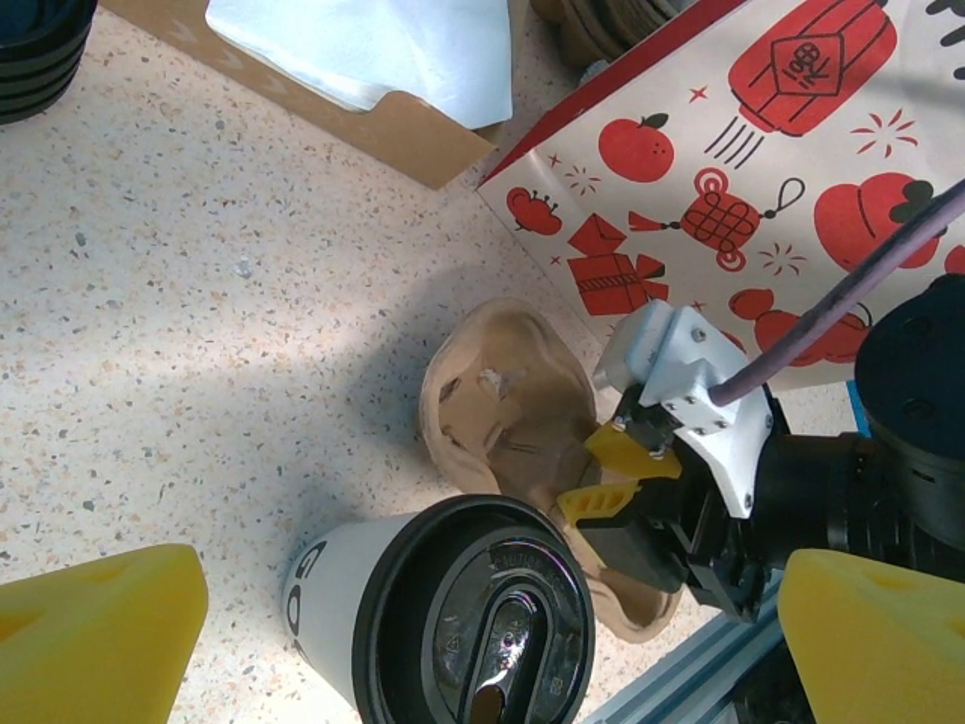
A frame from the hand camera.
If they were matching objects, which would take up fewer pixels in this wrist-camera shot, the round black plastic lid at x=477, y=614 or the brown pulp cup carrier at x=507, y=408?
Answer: The brown pulp cup carrier.
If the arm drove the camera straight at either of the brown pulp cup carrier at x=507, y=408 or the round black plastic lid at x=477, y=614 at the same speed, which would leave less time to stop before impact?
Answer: The round black plastic lid.
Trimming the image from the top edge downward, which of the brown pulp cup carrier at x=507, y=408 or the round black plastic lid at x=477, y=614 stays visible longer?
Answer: The round black plastic lid.
